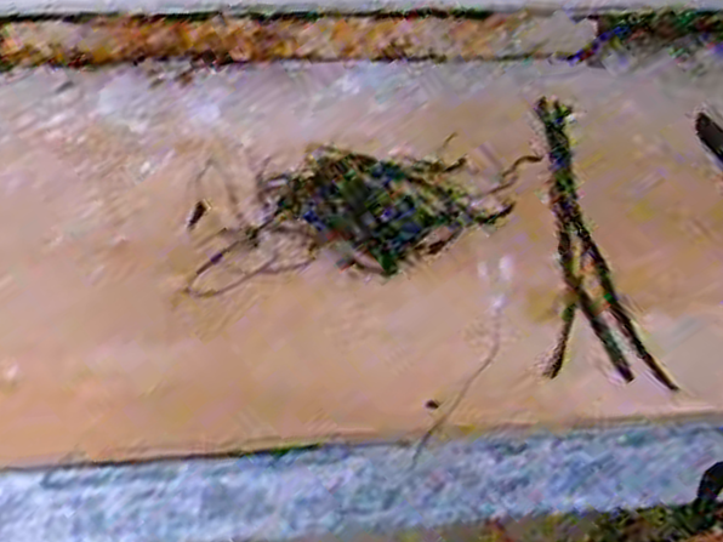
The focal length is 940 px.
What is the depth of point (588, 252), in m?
0.690
